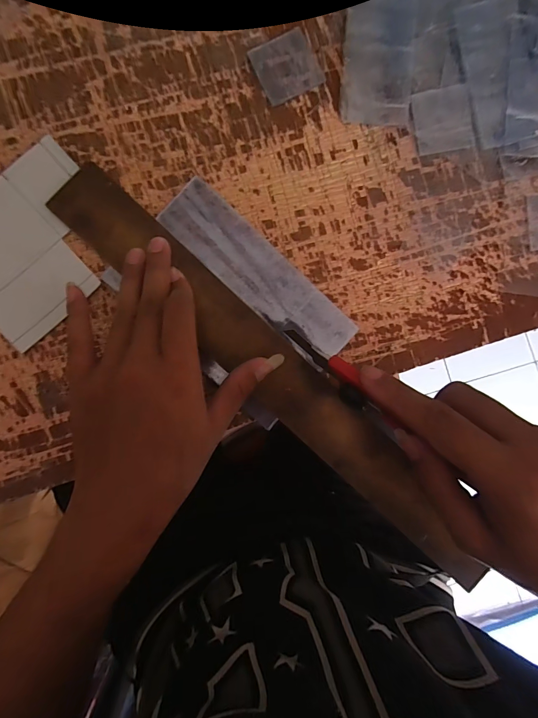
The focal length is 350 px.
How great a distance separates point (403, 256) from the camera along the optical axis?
0.282 metres

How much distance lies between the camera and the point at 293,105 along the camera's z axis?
276mm

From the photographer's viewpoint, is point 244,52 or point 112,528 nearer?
point 112,528

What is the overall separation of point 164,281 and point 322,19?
24.5cm

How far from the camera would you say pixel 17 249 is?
0.855 ft

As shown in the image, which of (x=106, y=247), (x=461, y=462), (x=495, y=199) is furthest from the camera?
(x=495, y=199)

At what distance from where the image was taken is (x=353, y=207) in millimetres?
279

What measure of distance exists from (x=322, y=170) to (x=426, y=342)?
160 millimetres

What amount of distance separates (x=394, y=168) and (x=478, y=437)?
0.707ft

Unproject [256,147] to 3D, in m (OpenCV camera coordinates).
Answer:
(-0.010, -0.164, 0.275)

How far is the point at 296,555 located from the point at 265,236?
292mm

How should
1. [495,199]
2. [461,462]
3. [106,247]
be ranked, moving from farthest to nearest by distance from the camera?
[495,199] > [106,247] > [461,462]

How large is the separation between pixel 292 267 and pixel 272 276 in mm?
17

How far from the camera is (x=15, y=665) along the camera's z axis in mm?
223

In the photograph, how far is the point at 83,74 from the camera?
26.7 centimetres

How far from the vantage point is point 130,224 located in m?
0.261

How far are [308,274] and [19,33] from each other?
0.281m

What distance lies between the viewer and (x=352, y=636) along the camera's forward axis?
243mm

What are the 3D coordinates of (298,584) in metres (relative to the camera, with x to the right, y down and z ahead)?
(0.025, 0.188, 0.294)

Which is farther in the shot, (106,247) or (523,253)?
(523,253)

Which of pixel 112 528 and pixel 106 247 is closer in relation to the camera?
pixel 112 528

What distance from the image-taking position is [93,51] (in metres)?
0.268

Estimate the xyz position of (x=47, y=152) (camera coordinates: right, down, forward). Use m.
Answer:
(-0.164, -0.153, 0.262)
